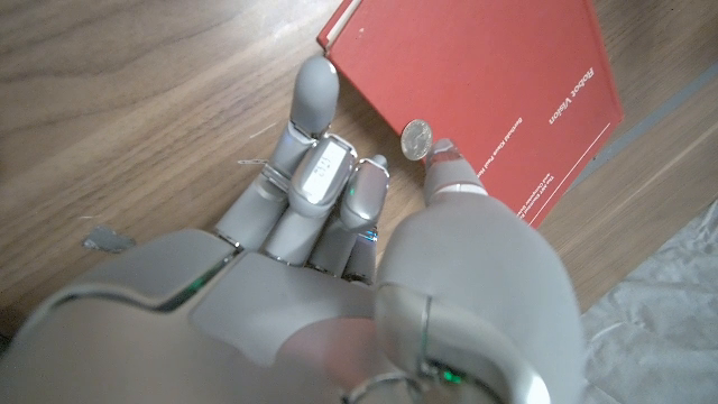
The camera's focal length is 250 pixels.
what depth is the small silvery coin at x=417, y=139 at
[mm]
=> 161 millimetres
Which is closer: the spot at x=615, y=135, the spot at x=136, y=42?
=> The spot at x=136, y=42
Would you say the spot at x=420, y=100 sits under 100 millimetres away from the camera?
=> No
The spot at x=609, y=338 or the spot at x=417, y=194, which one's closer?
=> The spot at x=417, y=194
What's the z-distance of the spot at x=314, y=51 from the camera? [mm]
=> 159 millimetres
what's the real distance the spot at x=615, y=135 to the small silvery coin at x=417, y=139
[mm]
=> 300 millimetres
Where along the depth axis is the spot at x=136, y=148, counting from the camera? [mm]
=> 143 millimetres
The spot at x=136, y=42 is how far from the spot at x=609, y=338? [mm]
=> 627 millimetres
